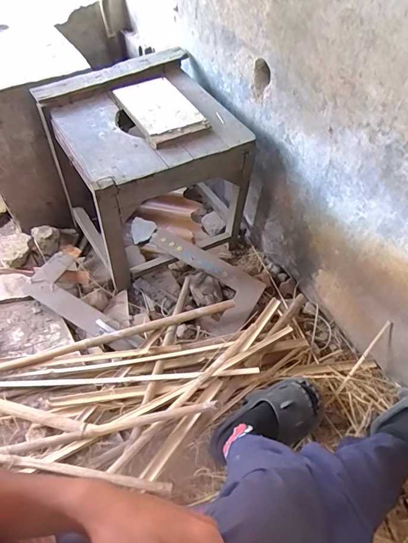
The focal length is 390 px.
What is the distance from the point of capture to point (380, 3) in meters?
0.633

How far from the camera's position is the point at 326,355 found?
1043mm

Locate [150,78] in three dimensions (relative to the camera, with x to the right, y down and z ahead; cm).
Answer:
(-14.7, -53.5, 108.6)

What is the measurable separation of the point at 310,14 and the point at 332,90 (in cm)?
14.3

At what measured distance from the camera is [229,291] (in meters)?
1.189

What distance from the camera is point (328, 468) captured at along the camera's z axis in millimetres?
616

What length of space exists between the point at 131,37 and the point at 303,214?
2.998ft

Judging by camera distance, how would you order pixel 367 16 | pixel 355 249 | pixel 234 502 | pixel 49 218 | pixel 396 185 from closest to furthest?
pixel 234 502
pixel 367 16
pixel 396 185
pixel 355 249
pixel 49 218

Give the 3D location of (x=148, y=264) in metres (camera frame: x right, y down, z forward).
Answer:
(-0.168, -0.021, 1.188)

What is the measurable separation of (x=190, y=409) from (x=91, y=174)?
560mm

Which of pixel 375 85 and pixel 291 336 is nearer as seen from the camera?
pixel 375 85

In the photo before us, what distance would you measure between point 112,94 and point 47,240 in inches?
19.67

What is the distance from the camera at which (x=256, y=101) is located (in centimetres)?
100.4

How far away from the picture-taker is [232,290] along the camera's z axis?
116.7cm

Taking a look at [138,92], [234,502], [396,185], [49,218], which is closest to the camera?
[234,502]

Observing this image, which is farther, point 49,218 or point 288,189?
point 49,218

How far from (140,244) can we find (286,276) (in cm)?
47.9

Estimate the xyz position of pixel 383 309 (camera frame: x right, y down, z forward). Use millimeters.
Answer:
(429, 92, 940)

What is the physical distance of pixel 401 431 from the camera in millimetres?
856

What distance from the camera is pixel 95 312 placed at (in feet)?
3.512

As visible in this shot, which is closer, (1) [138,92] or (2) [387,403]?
(2) [387,403]

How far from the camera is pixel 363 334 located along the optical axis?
40.84 inches

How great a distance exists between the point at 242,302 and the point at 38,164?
715mm
